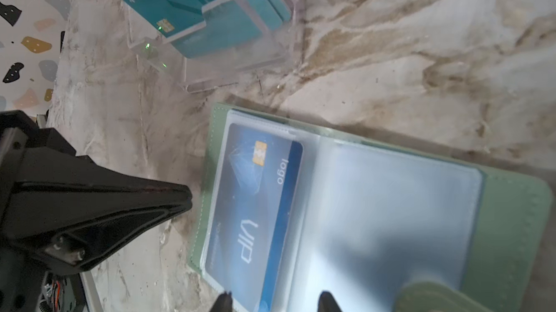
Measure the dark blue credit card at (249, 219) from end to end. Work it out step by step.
Real size ≈ 8.5 cm
Edges: (234, 298), (267, 133)
Size in pixels = √((267 - 234)² + (298 - 133)²) = 168 px
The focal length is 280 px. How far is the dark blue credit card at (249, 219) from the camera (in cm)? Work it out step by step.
Distance = focal length × real size / size in pixels = 280 × 8.5 / 168 = 14.2 cm
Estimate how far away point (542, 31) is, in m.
0.087
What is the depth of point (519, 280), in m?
0.083
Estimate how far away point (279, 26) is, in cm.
14.8
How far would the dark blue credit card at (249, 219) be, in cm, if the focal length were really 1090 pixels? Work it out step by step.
Distance = focal length × real size / size in pixels = 1090 × 8.5 / 168 = 55.1 cm
